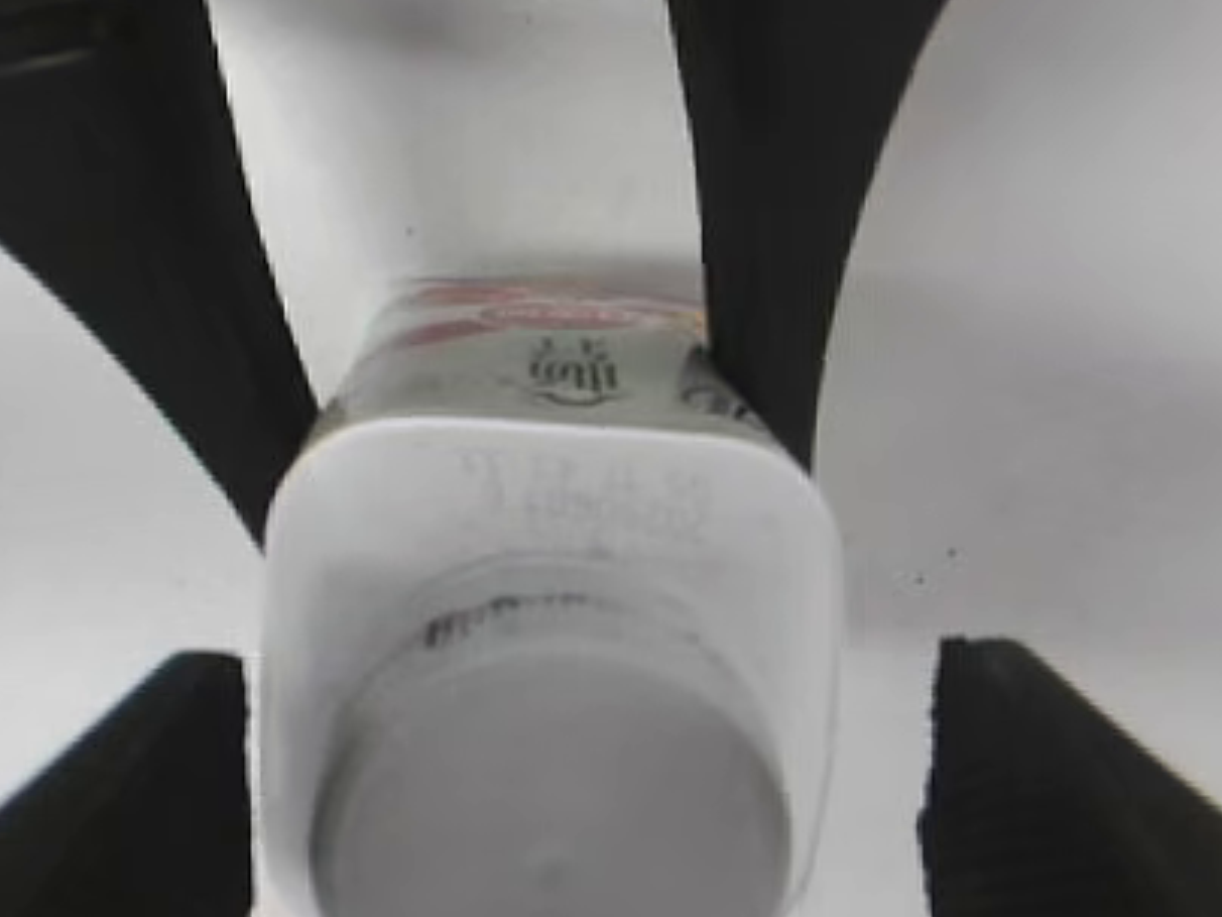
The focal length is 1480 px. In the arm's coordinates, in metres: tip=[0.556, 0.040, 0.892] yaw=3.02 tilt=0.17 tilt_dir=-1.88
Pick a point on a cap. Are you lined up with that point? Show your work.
Cap: at (545, 870)
Spot straight below the gripper: (598, 762)
Error right in the picture ≈ -0.004 m
Error up in the picture ≈ -0.005 m
Picture right, in the arm's axes = (cos(yaw), sin(yaw)) = (cos(3.02), sin(3.02)) = (-0.993, 0.121)
Picture up, in the arm's axes = (-sin(yaw), cos(yaw)) = (-0.121, -0.993)
Move = error right × picture right + error up × picture up = -0.004 × (-0.993, 0.121) + (-0.005) × (-0.121, -0.993) = (0.005, 0.004) m
Goal = tip + move = (0.556, 0.040) + (0.005, 0.004) = (0.561, 0.044) m
Length of the move = √(0.005² + 0.004²) = 0.006 m
Lined up (within 0.02 m)? 0.006 < 0.02, so yes
